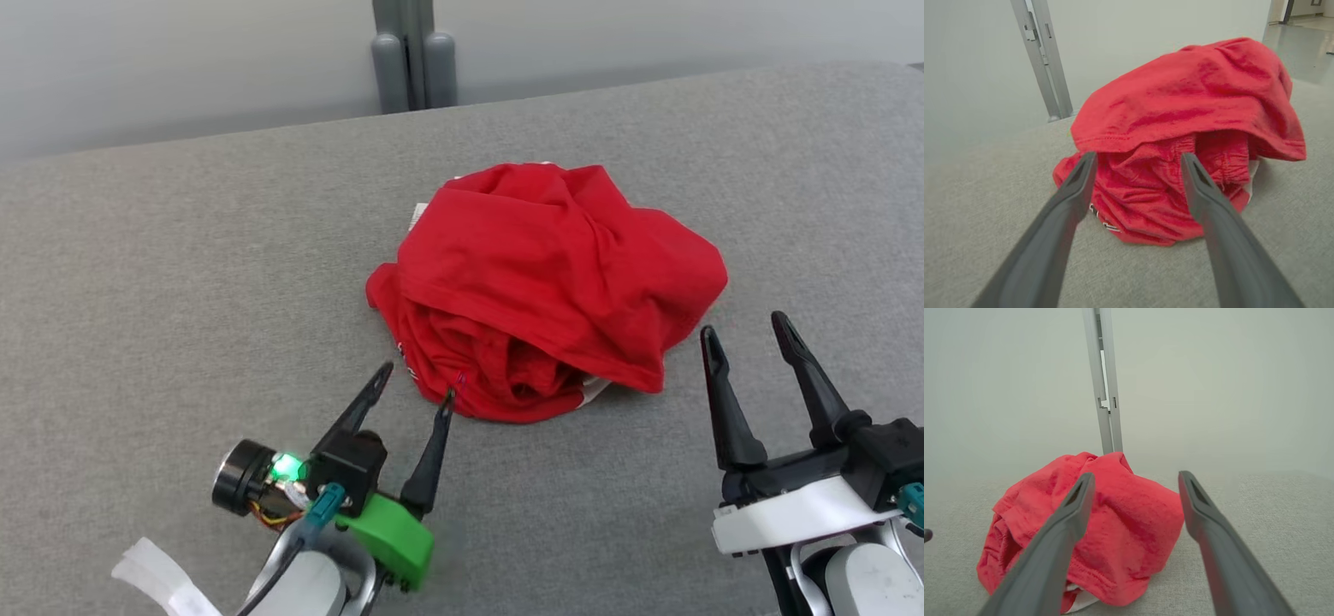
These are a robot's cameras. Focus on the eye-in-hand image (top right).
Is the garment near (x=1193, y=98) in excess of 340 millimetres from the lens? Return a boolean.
false
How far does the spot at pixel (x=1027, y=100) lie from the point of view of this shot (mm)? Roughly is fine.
615 millimetres or so.
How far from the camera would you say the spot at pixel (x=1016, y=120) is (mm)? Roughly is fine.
The depth is 627 millimetres.
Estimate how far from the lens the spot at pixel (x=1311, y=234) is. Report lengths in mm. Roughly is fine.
179 millimetres, roughly.
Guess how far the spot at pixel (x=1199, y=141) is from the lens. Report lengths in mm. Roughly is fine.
Its depth is about 168 millimetres.
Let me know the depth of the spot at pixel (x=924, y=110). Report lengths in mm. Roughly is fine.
It's roughly 508 millimetres from the lens.
